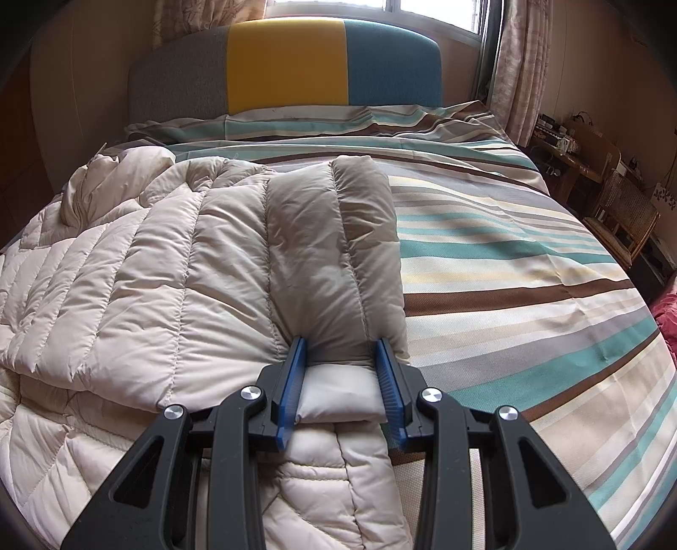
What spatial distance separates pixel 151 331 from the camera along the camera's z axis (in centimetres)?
9.6

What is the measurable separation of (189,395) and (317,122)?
2.573ft

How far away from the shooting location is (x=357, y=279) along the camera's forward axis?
4.81 inches

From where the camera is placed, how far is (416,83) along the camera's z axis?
0.69 metres

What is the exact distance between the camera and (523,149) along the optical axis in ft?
3.15

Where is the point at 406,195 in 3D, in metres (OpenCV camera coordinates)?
(0.066, -0.083, 0.233)

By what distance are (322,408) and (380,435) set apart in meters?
0.03

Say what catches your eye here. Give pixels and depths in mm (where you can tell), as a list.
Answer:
- puffer coat (169,262): 117 mm
- bright window (427,8)
- bed (528,275): 183 mm

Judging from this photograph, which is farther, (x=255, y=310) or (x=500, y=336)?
(x=500, y=336)

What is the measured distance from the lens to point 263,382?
8.4 cm

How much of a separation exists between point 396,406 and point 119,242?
0.577 feet

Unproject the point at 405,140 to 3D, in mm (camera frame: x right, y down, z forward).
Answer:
(155, -330, 522)

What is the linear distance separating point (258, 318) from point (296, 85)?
81.4 centimetres

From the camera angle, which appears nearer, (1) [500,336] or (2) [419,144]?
(1) [500,336]

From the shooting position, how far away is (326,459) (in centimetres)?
7.6

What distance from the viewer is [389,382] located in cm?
8.6

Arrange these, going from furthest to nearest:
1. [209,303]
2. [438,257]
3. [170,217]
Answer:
[438,257], [170,217], [209,303]

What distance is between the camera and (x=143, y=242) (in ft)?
0.40
